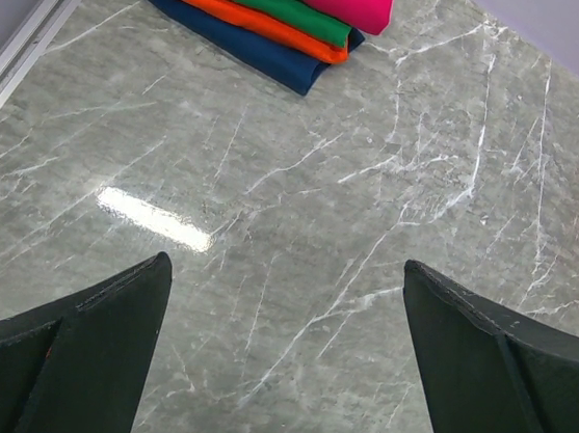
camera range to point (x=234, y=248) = 400 millimeters.
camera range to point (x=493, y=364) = 78 millimeters.
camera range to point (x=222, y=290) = 390 millimeters.
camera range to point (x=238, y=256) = 400 millimeters.
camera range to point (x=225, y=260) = 396 millimeters.
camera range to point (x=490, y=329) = 82 millimeters.
